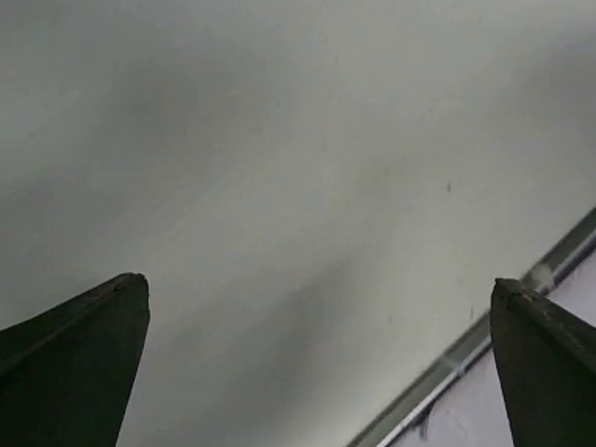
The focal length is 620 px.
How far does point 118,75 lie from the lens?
18.8cm

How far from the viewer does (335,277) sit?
0.791 ft

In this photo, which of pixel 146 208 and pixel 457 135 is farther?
pixel 457 135

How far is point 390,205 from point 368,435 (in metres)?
0.103

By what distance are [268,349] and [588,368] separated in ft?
0.527

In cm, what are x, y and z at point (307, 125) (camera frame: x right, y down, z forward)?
(0.4, -3.5, 22.0)

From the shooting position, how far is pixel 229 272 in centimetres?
22.0

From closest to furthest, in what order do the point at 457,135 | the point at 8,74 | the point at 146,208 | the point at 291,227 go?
the point at 8,74 → the point at 146,208 → the point at 291,227 → the point at 457,135

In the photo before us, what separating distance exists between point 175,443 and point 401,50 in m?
0.168

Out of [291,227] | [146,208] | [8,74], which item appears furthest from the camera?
[291,227]

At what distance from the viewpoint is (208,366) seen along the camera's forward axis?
0.226 metres

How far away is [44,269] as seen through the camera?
192 millimetres

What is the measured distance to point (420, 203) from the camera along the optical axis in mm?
251

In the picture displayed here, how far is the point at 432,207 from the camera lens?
0.834 ft

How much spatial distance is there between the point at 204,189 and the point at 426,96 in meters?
0.096

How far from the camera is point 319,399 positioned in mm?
252

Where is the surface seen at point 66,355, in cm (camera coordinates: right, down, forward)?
(-4.0, 2.3, 11.0)

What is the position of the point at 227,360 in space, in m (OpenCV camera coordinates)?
(-0.026, 0.050, 0.229)

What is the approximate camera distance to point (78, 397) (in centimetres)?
11.5

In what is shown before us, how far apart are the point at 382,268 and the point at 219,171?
0.268 feet

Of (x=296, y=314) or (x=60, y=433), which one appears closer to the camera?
(x=60, y=433)

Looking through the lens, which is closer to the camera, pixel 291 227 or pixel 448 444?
pixel 291 227

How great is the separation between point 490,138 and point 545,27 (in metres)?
0.054
